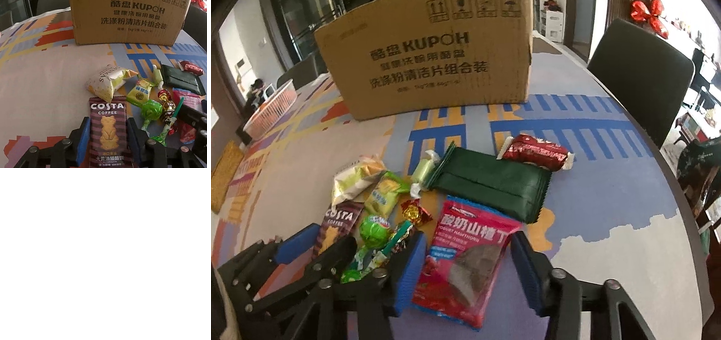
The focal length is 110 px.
The spot at pixel x=167, y=38 is how far from the camera? Measure in m.
=> ~0.215 m
does the brown Costa Coffee biscuit packet at x=108, y=132 sit further than 0.3 m away from the lens
Reply YES or NO.
=> NO
Quick one: depth of the tall cardboard box at x=128, y=10? Measure in m.
=> ~0.166 m
Estimate the distance between the camera and the spot at pixel x=124, y=110. Measure in m.
=> ~0.124 m
Could you estimate how far the spot at pixel x=100, y=94 is from the camera? Measure in m.
=> ~0.132 m
Which is closer to where the photo was taken from, the spot at pixel x=101, y=16 or the spot at pixel x=168, y=144?
=> the spot at pixel x=168, y=144
Which is further into the scene, the spot at pixel x=67, y=24 or the spot at pixel x=77, y=124?
=> the spot at pixel x=67, y=24
Checking: how far is the tall cardboard box at x=128, y=10 from the brown Costa Coffee biscuit packet at x=108, y=132? Measure in m.
=> ~0.192 m
